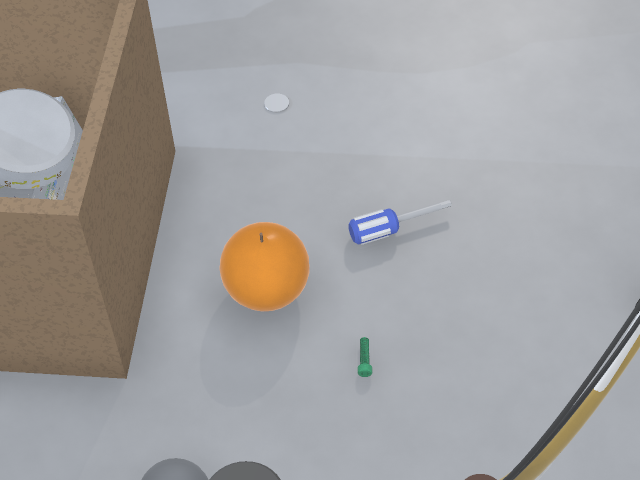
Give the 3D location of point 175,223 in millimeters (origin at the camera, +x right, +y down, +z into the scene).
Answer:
(-135, -15, 1145)

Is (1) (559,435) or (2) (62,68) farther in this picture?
(2) (62,68)

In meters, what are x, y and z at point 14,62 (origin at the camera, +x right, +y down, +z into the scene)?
(-0.275, -0.160, 1.104)

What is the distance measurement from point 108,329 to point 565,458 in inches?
14.98

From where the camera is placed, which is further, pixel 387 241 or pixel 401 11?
pixel 401 11

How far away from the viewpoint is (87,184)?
0.889 m

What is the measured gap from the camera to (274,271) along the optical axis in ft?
3.377

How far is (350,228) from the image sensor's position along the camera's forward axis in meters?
1.115

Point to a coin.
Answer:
(276, 103)

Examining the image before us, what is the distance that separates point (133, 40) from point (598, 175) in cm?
45.8

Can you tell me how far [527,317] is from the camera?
106.8cm

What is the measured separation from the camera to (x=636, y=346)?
85.2cm

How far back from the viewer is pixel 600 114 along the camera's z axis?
121.4 centimetres

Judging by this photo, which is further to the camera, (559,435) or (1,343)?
(1,343)

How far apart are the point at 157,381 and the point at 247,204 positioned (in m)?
0.205

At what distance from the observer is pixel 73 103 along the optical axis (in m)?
1.140

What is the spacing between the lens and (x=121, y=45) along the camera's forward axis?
0.976 metres

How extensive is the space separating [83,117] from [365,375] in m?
0.367
